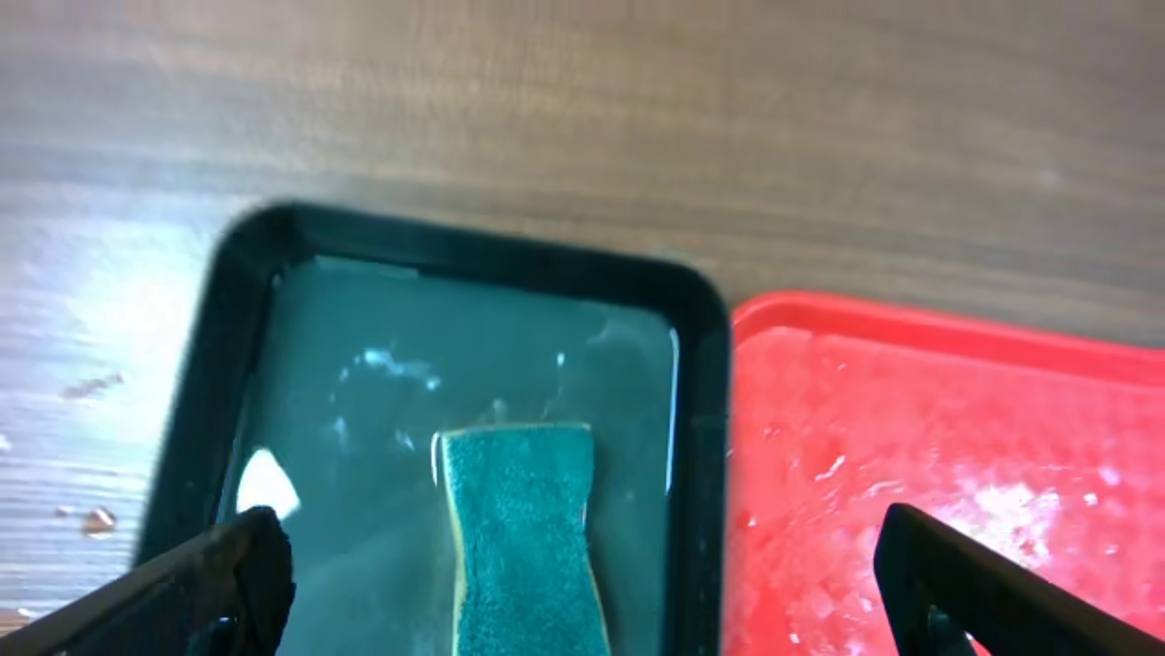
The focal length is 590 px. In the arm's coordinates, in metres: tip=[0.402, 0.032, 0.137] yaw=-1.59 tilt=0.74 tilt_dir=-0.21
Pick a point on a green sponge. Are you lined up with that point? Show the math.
Green sponge: pixel (519, 529)
Going straight down, the gripper lands at: (522, 514)
Offset right in the image ~ -0.001 m
Offset up in the image ~ -0.005 m
Image right, in the arm's axes = (cos(yaw), sin(yaw)) = (cos(-1.59), sin(-1.59)) = (-0.019, -1.000)
Image up, in the arm's axes = (-sin(yaw), cos(yaw)) = (1.000, -0.019)
Move = offset right * image right + offset up * image up = -0.001 * (-0.019, -1.000) + (-0.005) * (1.000, -0.019) = (-0.005, 0.001) m
Target = tip + move = (0.402, 0.032) + (-0.005, 0.001) = (0.397, 0.033) m
Length of the move = sqrt((-0.005)**2 + 0.001**2) = 0.005 m
Lined up (within 0.02 m)? 0.005 < 0.02, so yes
